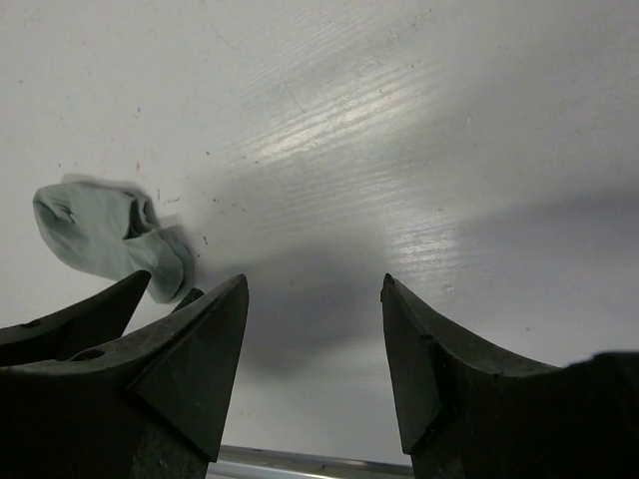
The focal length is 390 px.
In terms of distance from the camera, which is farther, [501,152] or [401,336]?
[501,152]

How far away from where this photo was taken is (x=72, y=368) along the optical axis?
6.3cm

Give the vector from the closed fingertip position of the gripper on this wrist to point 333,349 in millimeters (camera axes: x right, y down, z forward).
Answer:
(10, 56, 109)

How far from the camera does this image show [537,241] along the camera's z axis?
0.597ft

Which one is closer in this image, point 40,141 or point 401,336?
point 401,336

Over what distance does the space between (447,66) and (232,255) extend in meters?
0.181

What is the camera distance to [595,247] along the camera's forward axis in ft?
0.563

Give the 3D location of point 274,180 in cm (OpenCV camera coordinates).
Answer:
(-3.3, -3.5, 24.1)

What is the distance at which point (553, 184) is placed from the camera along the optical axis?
17.2 cm

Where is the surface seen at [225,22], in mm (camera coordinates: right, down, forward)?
(-59, -124, 225)

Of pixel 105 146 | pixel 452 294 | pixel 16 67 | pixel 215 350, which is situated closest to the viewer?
pixel 215 350

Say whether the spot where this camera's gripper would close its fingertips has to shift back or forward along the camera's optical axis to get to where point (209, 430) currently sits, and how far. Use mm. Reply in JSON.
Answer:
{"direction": "back", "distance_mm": 45}

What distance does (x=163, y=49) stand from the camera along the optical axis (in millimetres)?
252

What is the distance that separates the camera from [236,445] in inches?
13.46

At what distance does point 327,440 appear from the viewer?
28.6 centimetres

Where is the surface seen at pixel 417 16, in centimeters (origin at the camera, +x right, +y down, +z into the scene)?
(4.1, -10.1, 17.8)

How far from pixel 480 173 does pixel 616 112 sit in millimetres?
56

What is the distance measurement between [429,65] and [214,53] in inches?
5.16

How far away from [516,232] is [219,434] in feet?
0.502

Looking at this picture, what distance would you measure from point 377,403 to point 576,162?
0.182 metres

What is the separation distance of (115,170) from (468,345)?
310mm

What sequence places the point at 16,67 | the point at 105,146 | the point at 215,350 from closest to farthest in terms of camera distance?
the point at 215,350 → the point at 105,146 → the point at 16,67

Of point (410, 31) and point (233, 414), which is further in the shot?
point (233, 414)

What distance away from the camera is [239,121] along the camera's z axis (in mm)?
240

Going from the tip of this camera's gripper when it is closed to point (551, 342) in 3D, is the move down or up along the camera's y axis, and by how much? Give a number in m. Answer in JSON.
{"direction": "down", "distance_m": 0.034}

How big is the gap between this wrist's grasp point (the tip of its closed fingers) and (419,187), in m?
0.086

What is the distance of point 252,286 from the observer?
27.6cm
